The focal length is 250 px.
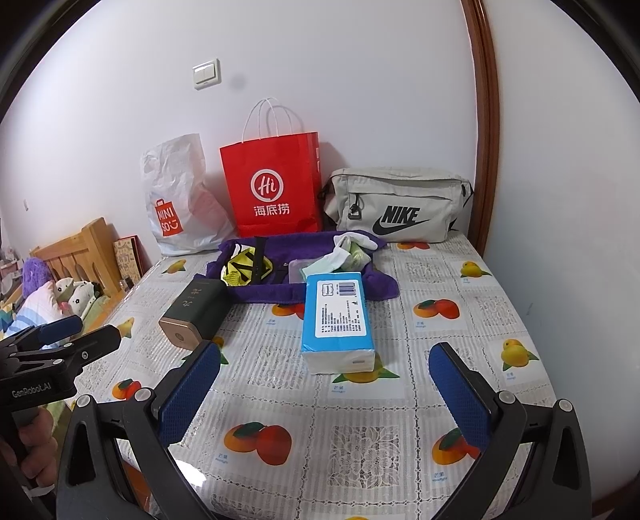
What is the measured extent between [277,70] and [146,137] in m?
0.504

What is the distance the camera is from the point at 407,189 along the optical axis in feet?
1.796

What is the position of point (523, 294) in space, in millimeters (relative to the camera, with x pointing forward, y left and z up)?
(489, -516, -59)

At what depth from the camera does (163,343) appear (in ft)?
1.191

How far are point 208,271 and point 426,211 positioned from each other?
0.523m

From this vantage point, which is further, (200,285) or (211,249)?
(211,249)

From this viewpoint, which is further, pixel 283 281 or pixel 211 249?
pixel 211 249

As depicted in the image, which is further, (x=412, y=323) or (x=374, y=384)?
(x=412, y=323)

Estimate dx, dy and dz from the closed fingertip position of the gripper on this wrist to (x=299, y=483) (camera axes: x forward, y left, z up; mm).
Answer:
(61, 29, -189)

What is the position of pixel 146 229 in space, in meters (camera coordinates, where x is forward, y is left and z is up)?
(0.782, 0.714, 0.172)

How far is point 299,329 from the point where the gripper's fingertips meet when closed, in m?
0.269

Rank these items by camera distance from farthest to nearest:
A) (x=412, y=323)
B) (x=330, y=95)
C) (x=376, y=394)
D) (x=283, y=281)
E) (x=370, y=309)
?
(x=330, y=95) → (x=283, y=281) → (x=370, y=309) → (x=412, y=323) → (x=376, y=394)

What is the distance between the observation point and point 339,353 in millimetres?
284

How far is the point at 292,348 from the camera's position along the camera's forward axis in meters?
0.360

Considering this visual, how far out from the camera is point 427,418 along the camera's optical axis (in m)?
0.241

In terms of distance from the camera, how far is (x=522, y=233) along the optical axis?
48.0 centimetres

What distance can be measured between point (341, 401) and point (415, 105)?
711 mm

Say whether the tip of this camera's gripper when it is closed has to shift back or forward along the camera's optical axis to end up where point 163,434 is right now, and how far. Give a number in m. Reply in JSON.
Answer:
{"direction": "back", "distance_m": 0.075}

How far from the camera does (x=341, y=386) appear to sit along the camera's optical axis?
29.6cm

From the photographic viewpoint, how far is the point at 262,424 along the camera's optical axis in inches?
10.01

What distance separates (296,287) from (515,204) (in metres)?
0.599

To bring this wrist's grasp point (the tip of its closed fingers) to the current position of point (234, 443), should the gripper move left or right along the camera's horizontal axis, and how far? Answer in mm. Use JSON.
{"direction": "left", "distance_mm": 111}

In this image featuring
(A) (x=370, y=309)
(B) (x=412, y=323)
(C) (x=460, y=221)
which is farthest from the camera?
(C) (x=460, y=221)

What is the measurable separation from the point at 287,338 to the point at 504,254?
2.072ft

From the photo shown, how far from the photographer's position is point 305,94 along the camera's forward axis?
540mm

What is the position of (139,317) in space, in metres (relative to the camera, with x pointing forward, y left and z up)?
(0.420, 0.408, -0.098)

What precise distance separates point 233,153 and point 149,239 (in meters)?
0.586
